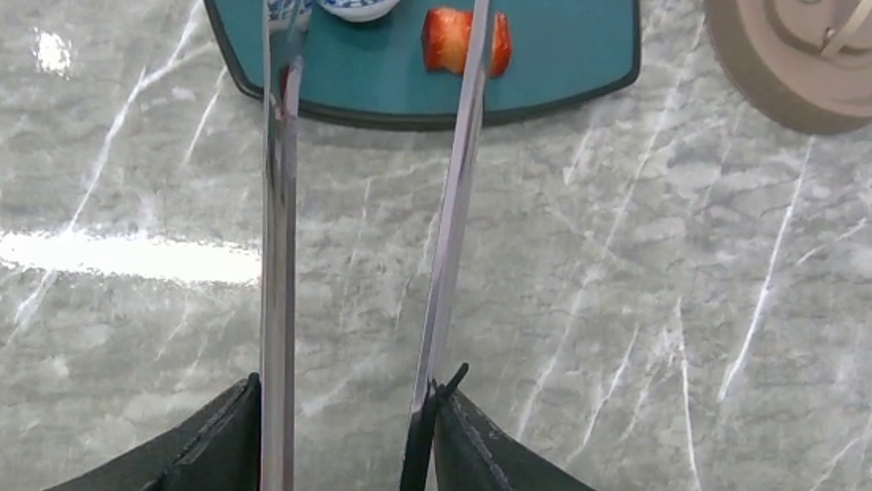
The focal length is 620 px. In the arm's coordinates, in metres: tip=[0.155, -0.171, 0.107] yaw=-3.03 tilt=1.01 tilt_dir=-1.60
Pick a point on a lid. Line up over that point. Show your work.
Lid: pixel (792, 2)
Where the gripper would land: (308, 393)
Offset right in the image ~ 0.216 m
Offset up in the image ~ 0.180 m
Image right, in the arm's axes = (cos(yaw), sin(yaw)) = (cos(-3.03), sin(-3.03)) = (-0.994, -0.111)
Image up, in the arm's axes = (-sin(yaw), cos(yaw)) = (0.111, -0.994)
Move = offset right * image right + offset up * image up = 0.216 * (-0.994, -0.111) + 0.180 * (0.111, -0.994) = (-0.195, -0.203) m
New position = tip + move = (0.155, -0.171) + (-0.195, -0.203) = (-0.040, -0.374) m
Distance to move = sqrt((-0.195)**2 + (-0.203)**2) = 0.281 m
Lined up before moving (within 0.02 m)? 0.281 >= 0.02, so no
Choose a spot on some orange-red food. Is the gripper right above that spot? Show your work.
Orange-red food: pixel (447, 26)
Where the gripper would land: (308, 393)
Offset right in the image ~ 0.047 m
Offset up in the image ~ 0.143 m
Image right, in the arm's axes = (cos(yaw), sin(yaw)) = (cos(-3.03), sin(-3.03)) = (-0.994, -0.111)
Image up, in the arm's axes = (-sin(yaw), cos(yaw)) = (0.111, -0.994)
Move = offset right * image right + offset up * image up = 0.047 * (-0.994, -0.111) + 0.143 * (0.111, -0.994) = (-0.031, -0.147) m
New position = tip + move = (0.155, -0.171) + (-0.031, -0.147) = (0.124, -0.318) m
Distance to move = sqrt((-0.031)**2 + (-0.147)**2) = 0.150 m
Lined up (within 0.02 m)? 0.150 >= 0.02, so no
